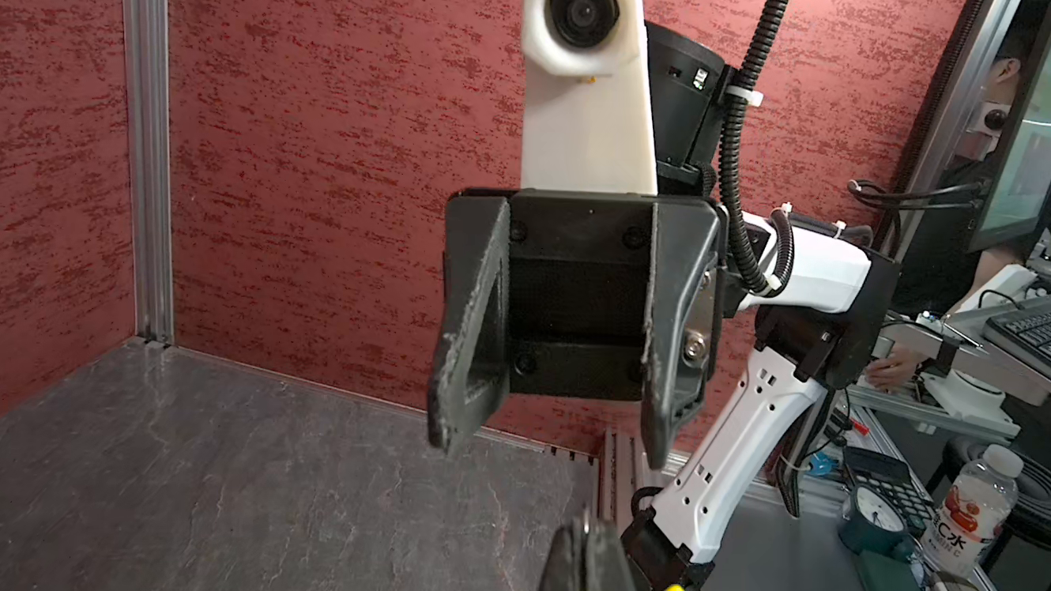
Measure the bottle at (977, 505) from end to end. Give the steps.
Physical size ≈ 18.0 cm
Endpoints: (939, 570), (1010, 450)
Size in pixels = √((1010 - 939)² + (570 - 450)²) = 139 px
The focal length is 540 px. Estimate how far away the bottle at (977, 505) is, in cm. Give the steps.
Distance from the camera = focal length × physical size / size in pixels = 540 × 18.0 / 139 = 69.9 cm
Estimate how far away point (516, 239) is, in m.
0.181
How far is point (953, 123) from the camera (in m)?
0.664
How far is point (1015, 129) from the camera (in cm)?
51.0
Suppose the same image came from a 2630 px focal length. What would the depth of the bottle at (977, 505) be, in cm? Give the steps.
Distance from the camera = focal length × physical size / size in pixels = 2630 × 18.0 / 139 = 340.6 cm
